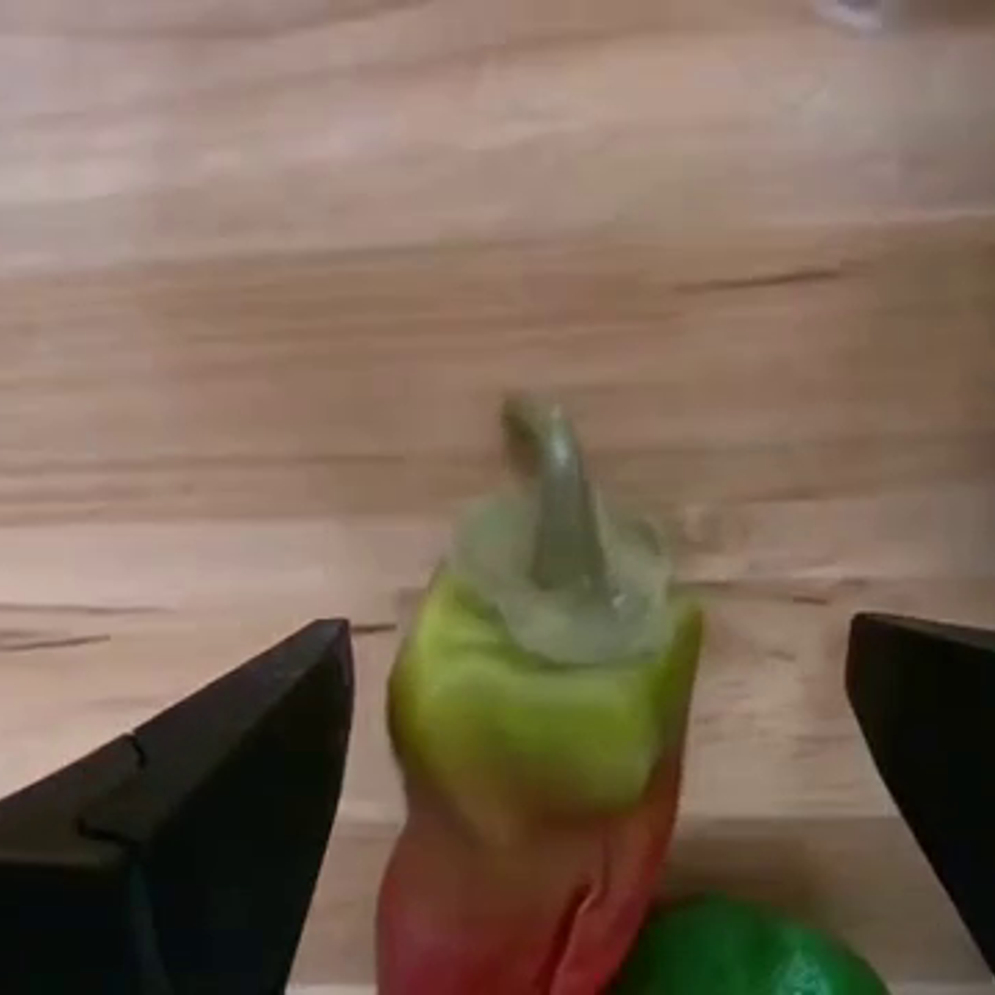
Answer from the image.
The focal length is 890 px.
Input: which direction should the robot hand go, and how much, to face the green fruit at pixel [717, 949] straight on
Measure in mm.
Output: right 18, down 53
